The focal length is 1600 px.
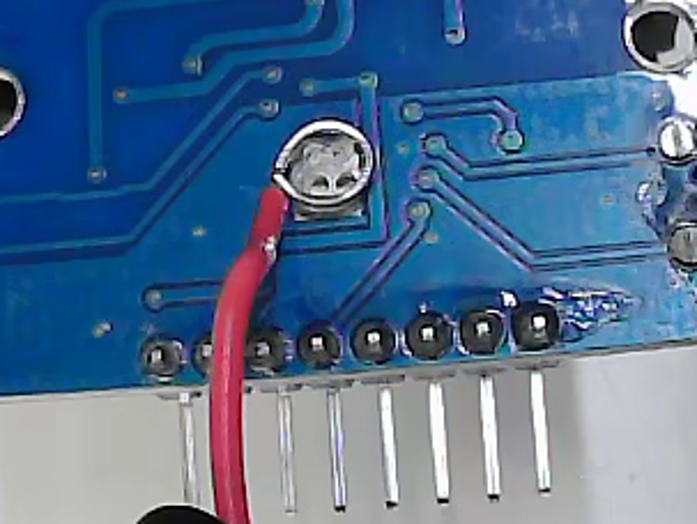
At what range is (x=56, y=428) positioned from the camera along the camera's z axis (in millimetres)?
235

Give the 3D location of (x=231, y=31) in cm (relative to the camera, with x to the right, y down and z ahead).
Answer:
(-1.2, -2.3, 16.0)

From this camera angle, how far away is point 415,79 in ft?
0.513

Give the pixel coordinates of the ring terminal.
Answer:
(369, 168)

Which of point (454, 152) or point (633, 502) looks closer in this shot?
point (454, 152)

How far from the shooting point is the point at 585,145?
0.502ft

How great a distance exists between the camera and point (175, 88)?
0.522 ft

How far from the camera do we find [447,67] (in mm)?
156

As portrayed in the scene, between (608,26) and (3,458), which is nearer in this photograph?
(608,26)

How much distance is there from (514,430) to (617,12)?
8.7 centimetres

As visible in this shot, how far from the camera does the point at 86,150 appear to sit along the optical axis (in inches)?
6.25

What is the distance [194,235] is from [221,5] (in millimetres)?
24

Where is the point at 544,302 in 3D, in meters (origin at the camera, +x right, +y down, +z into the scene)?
(0.018, 0.004, 0.150)

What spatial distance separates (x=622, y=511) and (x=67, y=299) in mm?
100

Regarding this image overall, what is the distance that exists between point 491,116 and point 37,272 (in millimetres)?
48

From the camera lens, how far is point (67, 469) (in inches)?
9.21

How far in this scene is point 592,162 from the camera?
0.152m

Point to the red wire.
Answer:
(231, 366)
